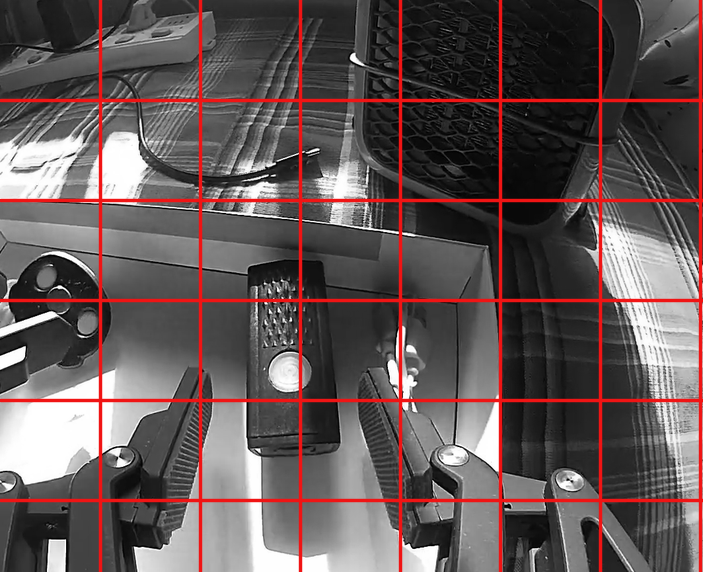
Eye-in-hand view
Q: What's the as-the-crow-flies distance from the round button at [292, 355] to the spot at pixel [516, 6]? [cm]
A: Just about 14.0 centimeters.
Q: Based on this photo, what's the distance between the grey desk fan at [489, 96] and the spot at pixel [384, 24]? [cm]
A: My estimate is 4.9 centimeters.
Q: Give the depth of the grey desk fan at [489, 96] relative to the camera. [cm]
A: Its depth is about 13.7 centimeters.
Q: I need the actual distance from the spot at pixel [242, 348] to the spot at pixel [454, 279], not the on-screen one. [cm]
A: It comes to 8.3 centimeters.
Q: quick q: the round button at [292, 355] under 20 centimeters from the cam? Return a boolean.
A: True
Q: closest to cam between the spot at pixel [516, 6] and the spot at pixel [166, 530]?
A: Should be the spot at pixel [166, 530].
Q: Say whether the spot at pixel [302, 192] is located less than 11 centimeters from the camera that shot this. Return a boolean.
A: False
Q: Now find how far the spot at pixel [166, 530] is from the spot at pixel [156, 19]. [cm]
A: My estimate is 41.5 centimeters.
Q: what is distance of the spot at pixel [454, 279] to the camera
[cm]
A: I'd say 14.9 centimeters.
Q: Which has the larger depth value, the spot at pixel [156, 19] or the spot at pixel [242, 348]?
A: The spot at pixel [156, 19] is farther.
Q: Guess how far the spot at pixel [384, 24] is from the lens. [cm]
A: The depth is 13.6 centimeters.
